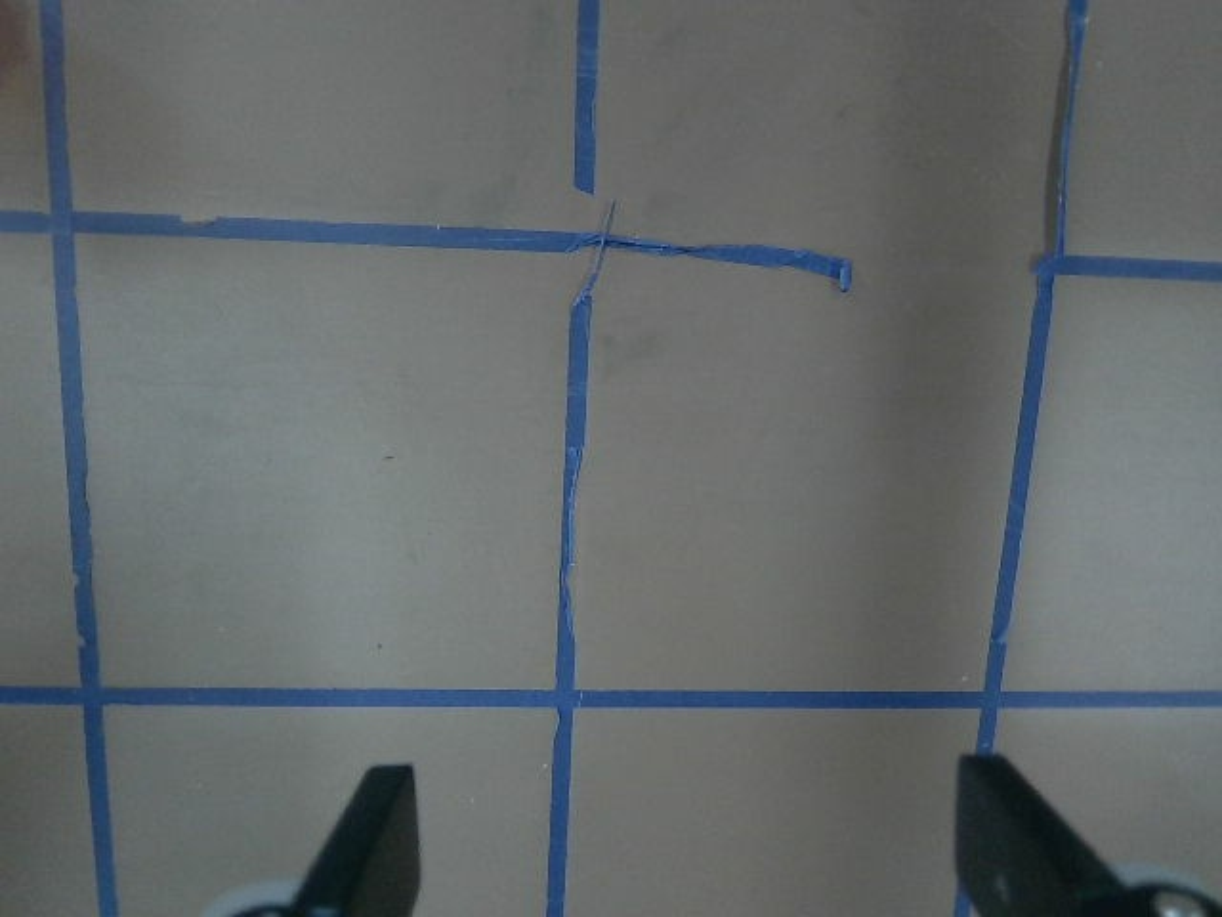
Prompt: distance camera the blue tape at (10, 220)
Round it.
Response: Somewhere near 41 cm.

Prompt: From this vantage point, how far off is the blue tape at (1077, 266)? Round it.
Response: I'd say 45 cm.

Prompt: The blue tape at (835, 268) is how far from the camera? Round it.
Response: The camera is 44 cm from the blue tape at (835, 268).

